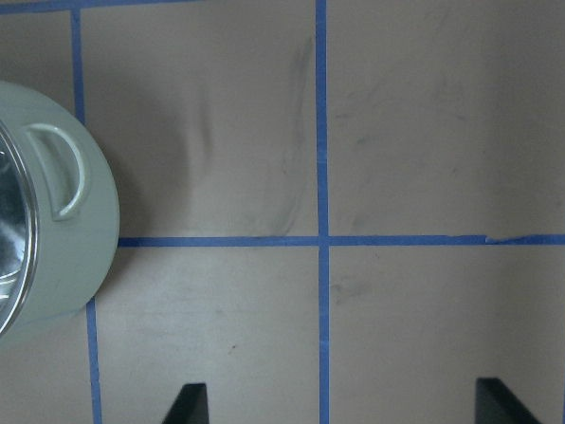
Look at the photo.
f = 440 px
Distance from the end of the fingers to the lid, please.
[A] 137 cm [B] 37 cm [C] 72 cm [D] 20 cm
B
